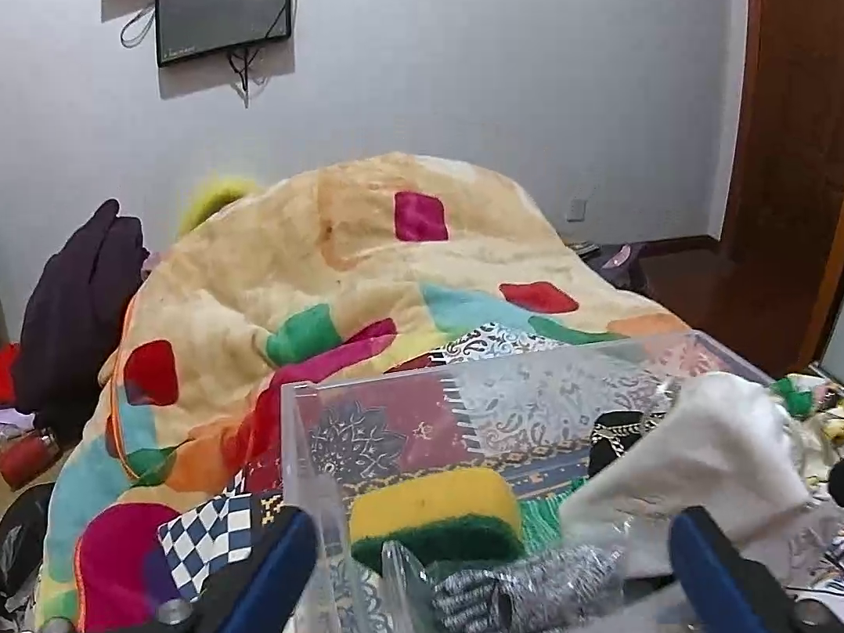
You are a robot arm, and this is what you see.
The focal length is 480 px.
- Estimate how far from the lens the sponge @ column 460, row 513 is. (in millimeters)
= 168
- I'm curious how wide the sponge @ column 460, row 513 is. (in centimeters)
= 3.3
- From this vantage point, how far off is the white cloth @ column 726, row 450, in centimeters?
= 15.3
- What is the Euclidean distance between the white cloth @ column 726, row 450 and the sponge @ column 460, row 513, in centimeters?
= 9.7
